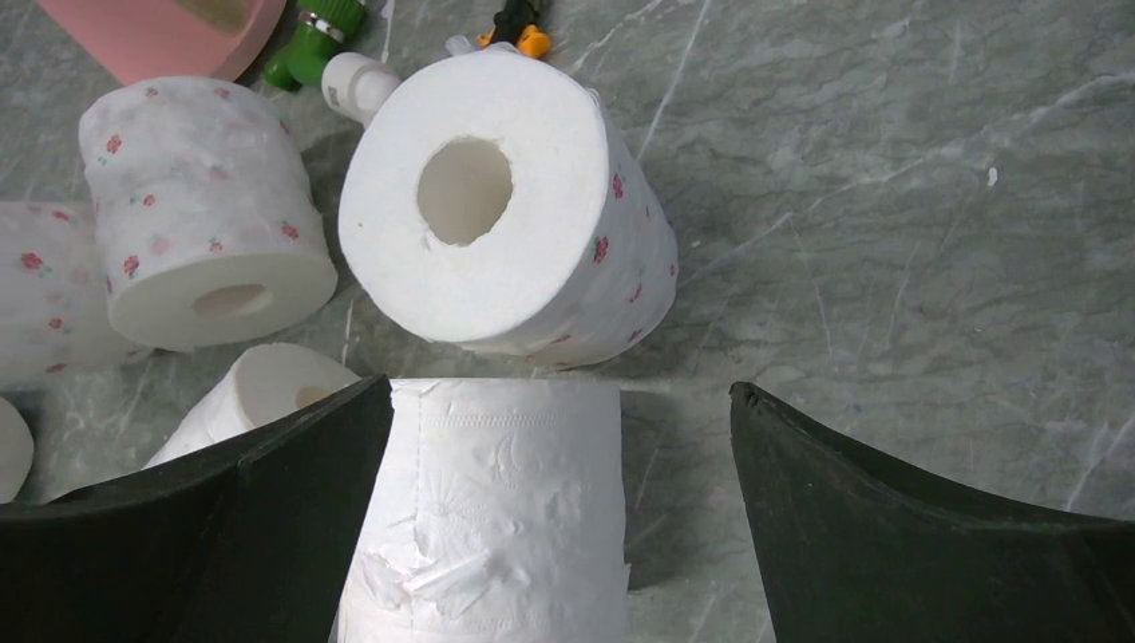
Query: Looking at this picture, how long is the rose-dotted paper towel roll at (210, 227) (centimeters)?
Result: Roughly 15.1 cm at its longest.
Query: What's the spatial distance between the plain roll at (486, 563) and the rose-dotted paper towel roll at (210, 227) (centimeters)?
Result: Roughly 21.6 cm in a straight line.
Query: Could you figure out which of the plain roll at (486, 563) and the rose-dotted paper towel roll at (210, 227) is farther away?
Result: The rose-dotted paper towel roll, by depth.
